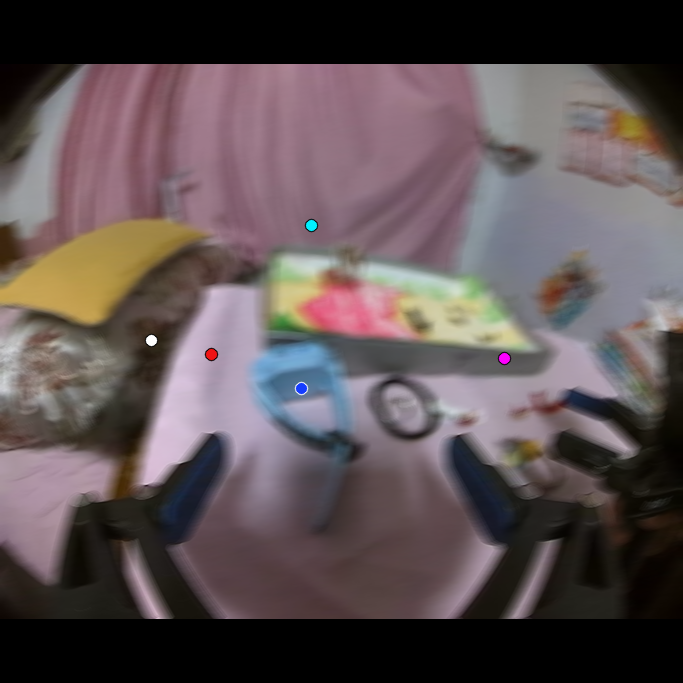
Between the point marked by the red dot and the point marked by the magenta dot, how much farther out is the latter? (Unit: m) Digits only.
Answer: 0.034
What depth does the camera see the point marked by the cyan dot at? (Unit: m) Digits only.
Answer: 1.176
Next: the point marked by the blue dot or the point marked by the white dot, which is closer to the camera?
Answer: point marked by the blue dot
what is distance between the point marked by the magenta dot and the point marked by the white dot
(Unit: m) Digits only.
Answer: 0.555
